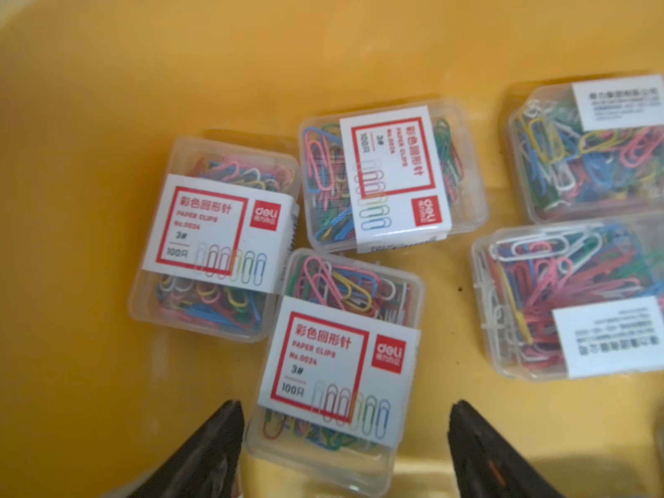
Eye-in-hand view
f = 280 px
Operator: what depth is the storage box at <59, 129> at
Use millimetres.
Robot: About 90 millimetres.
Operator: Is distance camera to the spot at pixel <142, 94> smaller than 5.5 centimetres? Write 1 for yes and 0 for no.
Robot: 0
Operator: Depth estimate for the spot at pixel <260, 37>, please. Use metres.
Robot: It's roughly 0.093 metres from the lens.
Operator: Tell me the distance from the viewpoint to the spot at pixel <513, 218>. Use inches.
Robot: It's about 4.7 inches away.
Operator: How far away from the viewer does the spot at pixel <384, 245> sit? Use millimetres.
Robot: Roughly 107 millimetres.
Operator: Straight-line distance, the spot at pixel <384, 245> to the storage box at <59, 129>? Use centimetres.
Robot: They're about 11.0 centimetres apart.
